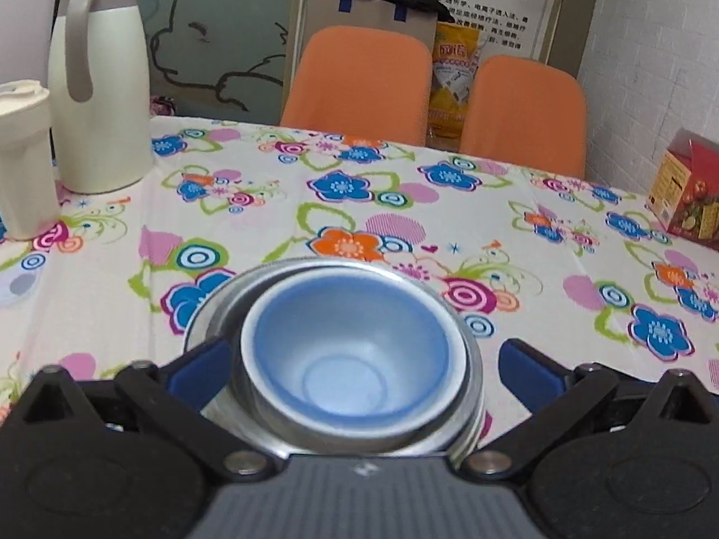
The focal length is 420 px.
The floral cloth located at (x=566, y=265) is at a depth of 0.42 metres.
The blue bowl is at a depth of 0.25 metres.
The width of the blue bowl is 0.11 metres.
